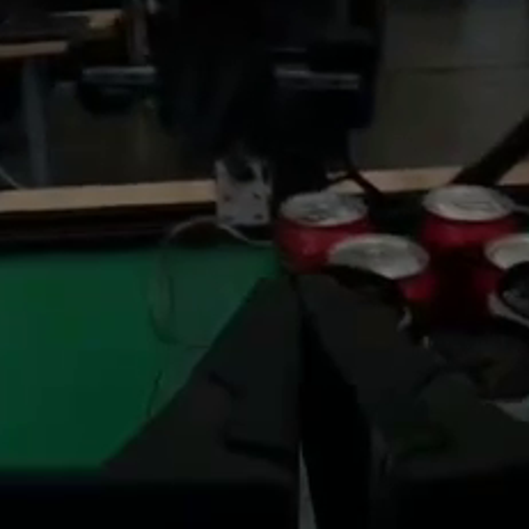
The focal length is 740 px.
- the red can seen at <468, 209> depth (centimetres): 46.6
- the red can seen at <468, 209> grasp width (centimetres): 5.7
